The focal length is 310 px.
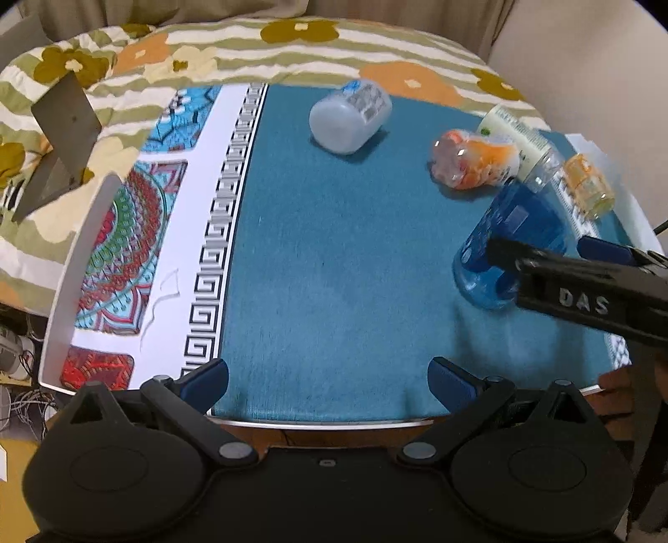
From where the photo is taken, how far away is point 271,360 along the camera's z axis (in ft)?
0.695

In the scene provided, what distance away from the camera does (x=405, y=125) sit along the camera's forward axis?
0.340 m

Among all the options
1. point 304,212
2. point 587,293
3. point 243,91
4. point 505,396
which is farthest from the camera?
point 243,91

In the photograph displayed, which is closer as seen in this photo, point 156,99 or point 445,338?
point 445,338

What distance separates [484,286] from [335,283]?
4.70 inches

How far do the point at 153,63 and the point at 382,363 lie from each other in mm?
1123

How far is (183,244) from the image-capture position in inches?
9.54

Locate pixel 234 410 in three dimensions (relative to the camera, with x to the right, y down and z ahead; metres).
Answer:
(-0.063, 0.081, 0.193)

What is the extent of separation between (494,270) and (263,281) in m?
0.175

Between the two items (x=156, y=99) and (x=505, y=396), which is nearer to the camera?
(x=505, y=396)

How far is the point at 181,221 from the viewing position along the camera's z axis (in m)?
0.251

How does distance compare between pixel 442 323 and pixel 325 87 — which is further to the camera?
pixel 325 87

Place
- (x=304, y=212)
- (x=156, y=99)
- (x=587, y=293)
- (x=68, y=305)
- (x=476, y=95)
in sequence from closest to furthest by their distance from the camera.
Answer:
(x=587, y=293) < (x=68, y=305) < (x=304, y=212) < (x=156, y=99) < (x=476, y=95)

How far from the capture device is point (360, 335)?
22.6 centimetres

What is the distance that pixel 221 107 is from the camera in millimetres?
324

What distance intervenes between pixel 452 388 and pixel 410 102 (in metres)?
0.399

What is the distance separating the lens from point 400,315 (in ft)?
0.773

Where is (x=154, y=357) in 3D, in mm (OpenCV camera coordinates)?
(-127, 49, 199)

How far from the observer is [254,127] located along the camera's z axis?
1.019 feet

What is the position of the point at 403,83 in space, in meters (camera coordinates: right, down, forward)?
(0.213, -0.579, 0.716)

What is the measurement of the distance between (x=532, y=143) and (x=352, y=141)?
21.7 centimetres

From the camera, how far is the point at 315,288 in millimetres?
238

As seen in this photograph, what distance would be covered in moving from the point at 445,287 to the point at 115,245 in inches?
11.40
